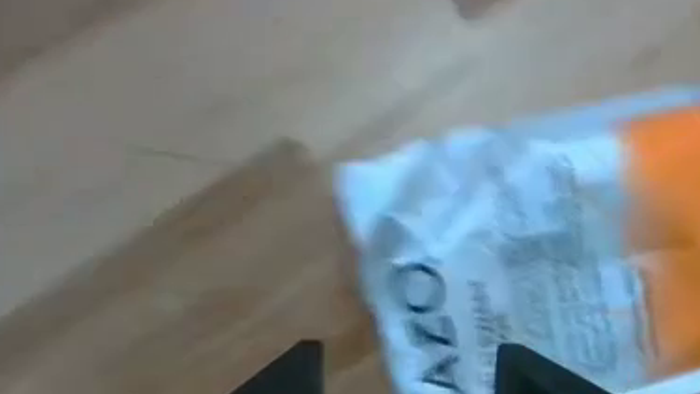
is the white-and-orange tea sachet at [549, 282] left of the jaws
no
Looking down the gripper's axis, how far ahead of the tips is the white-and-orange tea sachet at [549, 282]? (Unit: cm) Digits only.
2.0
